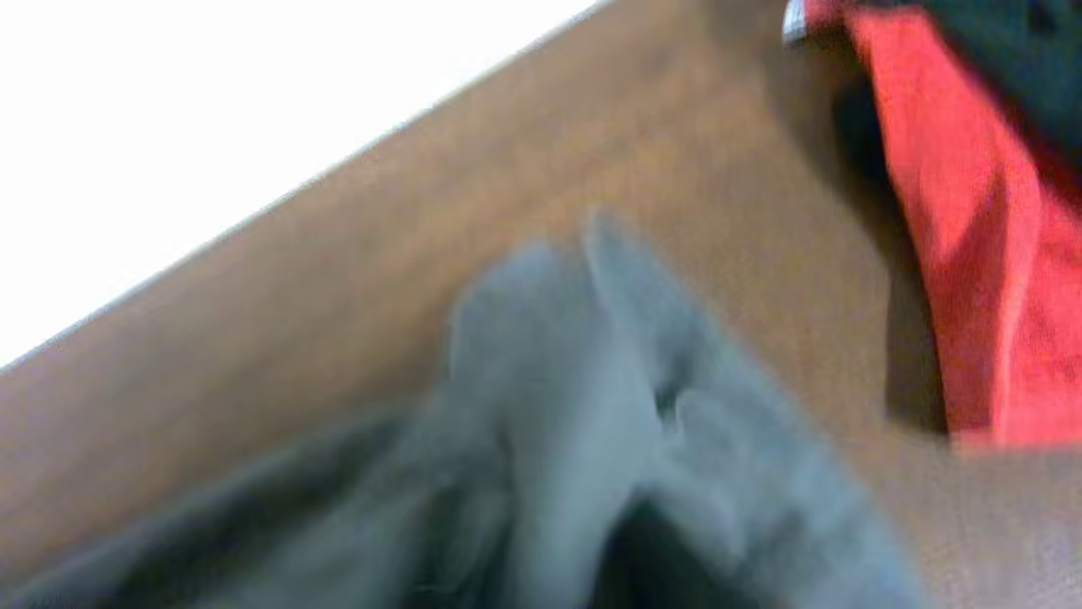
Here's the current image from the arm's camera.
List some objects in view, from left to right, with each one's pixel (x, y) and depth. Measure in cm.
- gray cloth: [587, 437], 21.3 cm
- red cloth: [994, 222], 18.5 cm

